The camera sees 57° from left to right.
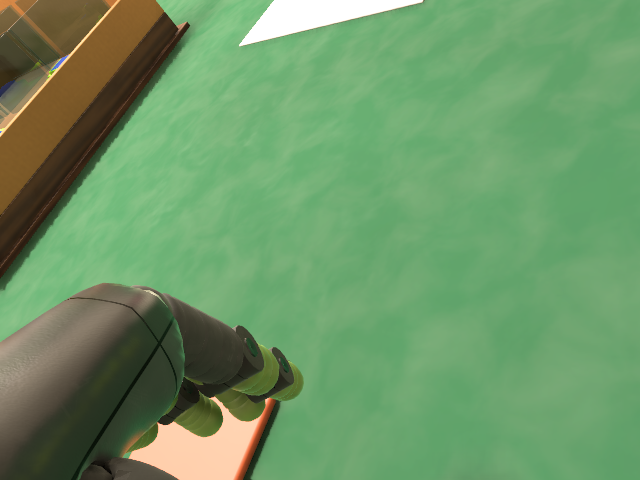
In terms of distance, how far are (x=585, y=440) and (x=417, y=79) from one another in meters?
0.39

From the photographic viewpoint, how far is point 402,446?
0.35 meters

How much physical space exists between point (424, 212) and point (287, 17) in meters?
0.53

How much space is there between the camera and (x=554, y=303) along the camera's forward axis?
1.156 ft

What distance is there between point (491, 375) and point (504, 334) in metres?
0.03

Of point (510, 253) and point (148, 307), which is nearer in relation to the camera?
point (148, 307)

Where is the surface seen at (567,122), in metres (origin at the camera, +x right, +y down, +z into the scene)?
(0.185, -0.088, 0.440)

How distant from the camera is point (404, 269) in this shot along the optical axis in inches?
17.12

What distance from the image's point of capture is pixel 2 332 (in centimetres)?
73.0

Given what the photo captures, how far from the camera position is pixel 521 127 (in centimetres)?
46.3

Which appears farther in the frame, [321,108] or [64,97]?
[64,97]

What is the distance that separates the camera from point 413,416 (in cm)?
35.5

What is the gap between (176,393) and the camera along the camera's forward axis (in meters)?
0.12

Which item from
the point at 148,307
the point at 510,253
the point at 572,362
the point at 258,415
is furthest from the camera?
the point at 510,253

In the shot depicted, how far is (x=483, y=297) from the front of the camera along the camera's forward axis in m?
0.38

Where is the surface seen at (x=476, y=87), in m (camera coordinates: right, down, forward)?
(0.140, -0.137, 0.527)

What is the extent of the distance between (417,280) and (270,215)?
0.20 m

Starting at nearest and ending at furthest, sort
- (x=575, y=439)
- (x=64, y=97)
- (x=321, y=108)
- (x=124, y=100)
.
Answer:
(x=575, y=439) → (x=321, y=108) → (x=64, y=97) → (x=124, y=100)

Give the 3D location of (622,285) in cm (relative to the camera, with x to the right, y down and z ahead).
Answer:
(17.3, 2.6, 33.7)

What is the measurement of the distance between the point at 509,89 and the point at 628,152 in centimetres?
13.6

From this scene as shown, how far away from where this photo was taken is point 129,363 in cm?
11.1

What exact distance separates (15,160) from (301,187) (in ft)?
1.75

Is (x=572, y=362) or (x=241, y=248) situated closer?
(x=572, y=362)
